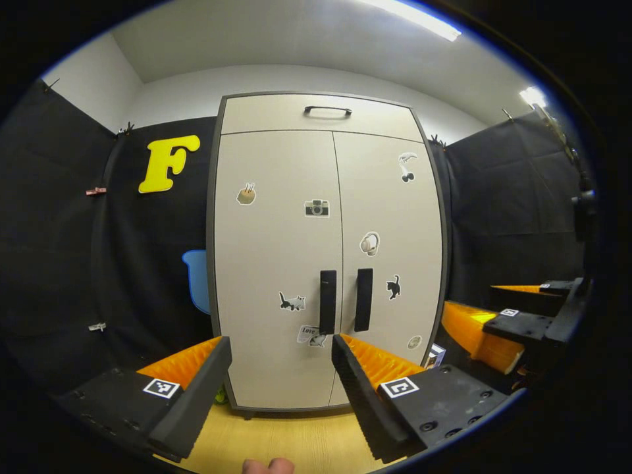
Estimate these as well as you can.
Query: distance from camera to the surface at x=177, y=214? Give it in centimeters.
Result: approx. 72.7 cm
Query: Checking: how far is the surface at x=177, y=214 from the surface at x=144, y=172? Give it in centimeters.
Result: approx. 29.0 cm
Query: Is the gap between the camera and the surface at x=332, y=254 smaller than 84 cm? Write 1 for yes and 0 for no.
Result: 1
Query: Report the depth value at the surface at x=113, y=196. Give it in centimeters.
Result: approx. 59.1 cm
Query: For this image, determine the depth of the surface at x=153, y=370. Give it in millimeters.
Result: approx. 66 mm
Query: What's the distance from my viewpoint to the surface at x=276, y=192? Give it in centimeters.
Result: approx. 41.3 cm
